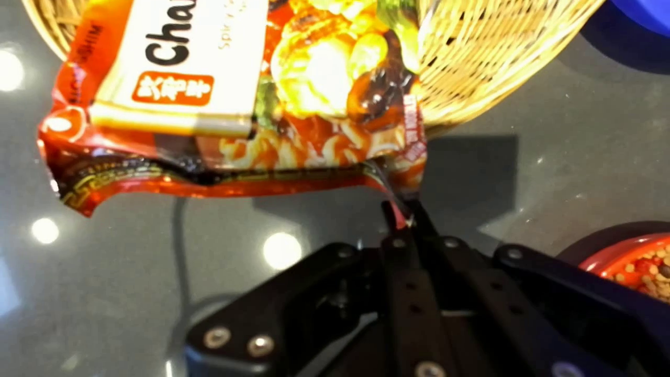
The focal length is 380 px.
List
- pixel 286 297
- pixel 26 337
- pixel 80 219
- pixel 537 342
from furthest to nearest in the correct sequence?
pixel 26 337 → pixel 80 219 → pixel 286 297 → pixel 537 342

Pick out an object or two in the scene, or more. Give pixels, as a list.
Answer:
- red-orange noodle packet [209,115]

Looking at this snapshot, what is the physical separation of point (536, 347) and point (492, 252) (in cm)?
17.4

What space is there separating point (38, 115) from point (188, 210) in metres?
0.12

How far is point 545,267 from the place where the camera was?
113mm

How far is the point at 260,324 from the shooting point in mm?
90

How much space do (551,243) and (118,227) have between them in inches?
11.05

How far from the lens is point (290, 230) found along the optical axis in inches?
9.80

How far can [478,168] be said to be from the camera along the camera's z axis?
23.1 cm

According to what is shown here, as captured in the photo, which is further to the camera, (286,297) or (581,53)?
(581,53)

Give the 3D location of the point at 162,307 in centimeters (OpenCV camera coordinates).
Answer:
(-12.1, 8.3, 26.8)

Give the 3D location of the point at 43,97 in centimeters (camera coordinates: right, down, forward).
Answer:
(-19.0, -6.0, 25.0)

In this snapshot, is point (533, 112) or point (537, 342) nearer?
point (537, 342)

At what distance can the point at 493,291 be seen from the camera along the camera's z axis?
0.314ft

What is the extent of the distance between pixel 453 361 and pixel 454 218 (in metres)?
0.17

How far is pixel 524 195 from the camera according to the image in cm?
23.1

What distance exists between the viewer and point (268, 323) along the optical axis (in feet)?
0.29

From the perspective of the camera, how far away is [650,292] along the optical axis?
226 mm
